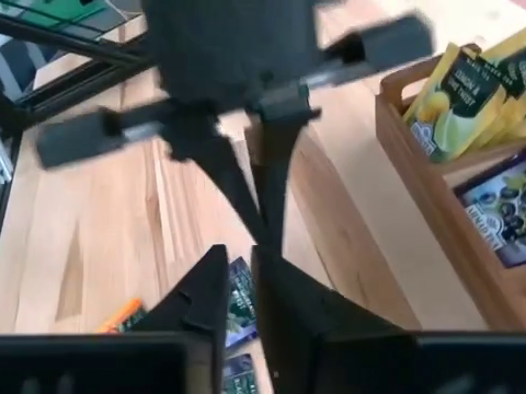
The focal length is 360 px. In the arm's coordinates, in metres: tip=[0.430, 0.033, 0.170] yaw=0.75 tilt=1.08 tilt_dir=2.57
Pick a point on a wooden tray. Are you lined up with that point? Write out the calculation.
Wooden tray: at (512, 291)
Where the gripper would land if it went straight down: (336, 373)
Gap right in the picture: about 0.100 m
Gap up in the picture: about 0.021 m
Picture right, in the arm's axes = (cos(yaw), sin(yaw)) = (cos(0.75), sin(0.75)) = (0.732, 0.682)
Picture up, in the arm's axes = (-sin(yaw), cos(yaw)) = (-0.682, 0.732)
Move = gap right * picture right + gap up * picture up = 0.100 * (0.732, 0.682) + 0.021 * (-0.682, 0.732) = (0.059, 0.084) m
New position = tip + move = (0.430, 0.033) + (0.059, 0.084) = (0.489, 0.117) m
Distance to move = sqrt(0.059^2 + 0.084^2) = 0.103 m
Lined up (within 0.02 m)? 0.103 >= 0.02, so no
